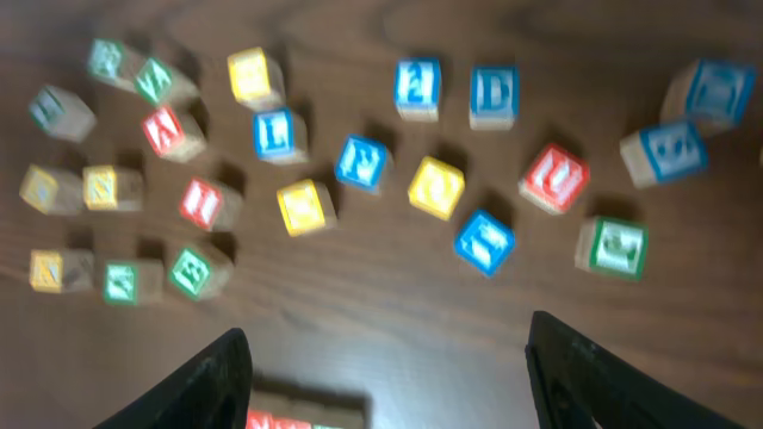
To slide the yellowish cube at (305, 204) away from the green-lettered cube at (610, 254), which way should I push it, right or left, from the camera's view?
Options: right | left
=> left
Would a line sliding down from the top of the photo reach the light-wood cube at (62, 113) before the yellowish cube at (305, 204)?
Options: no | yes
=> yes
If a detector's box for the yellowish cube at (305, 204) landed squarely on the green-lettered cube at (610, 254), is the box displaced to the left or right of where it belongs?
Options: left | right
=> right
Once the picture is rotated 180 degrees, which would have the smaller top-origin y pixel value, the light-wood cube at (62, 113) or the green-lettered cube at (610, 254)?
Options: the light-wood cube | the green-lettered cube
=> the green-lettered cube
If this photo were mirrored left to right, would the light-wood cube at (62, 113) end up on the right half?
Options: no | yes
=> yes
